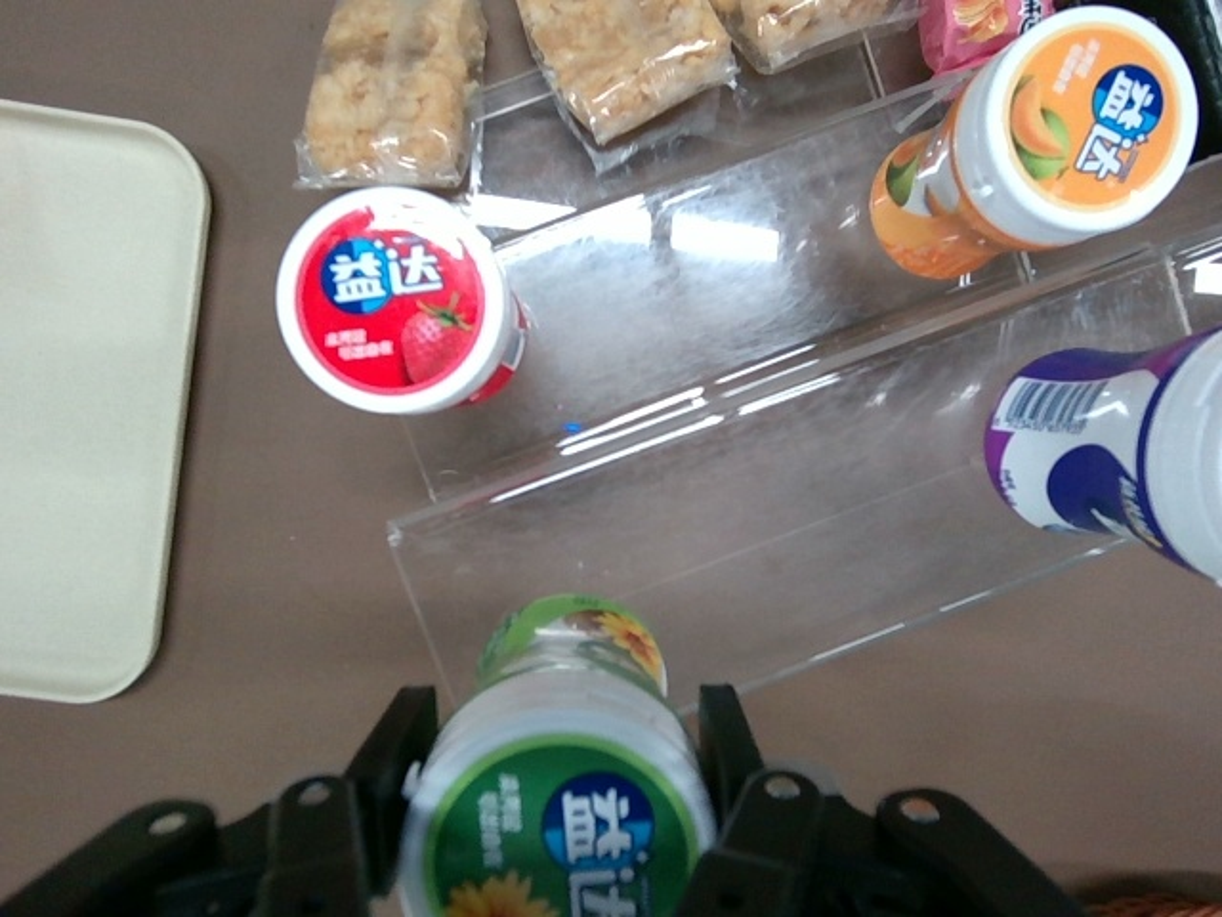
Q: In a coordinate system for this image where y increases upward, would the green gum @ (564, 803) get a higher y value than the red-labelled bottle @ (390, 302)?
1. yes
2. no
A: 2.
Q: If a loop walks image rows from top to bottom, which of the green gum @ (564, 803) or the red-labelled bottle @ (390, 302) does it hit first?
1. the red-labelled bottle
2. the green gum
A: 1.
Q: In a depth image where larger numbers mean farther from the camera, which would have the smaller value, the green gum @ (564, 803) or the red-labelled bottle @ (390, 302)?
1. the red-labelled bottle
2. the green gum
A: 2.
